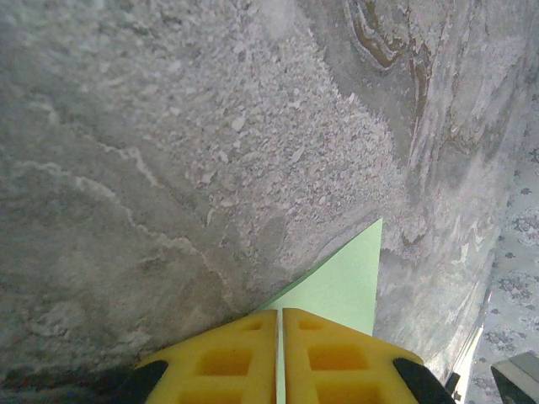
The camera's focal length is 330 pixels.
What's the remaining forward stroke to the green paper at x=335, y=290? (in millimetres) No need to be exact.

27

Verify: TCP axis passes within 40 millimeters of the green paper.

Yes.

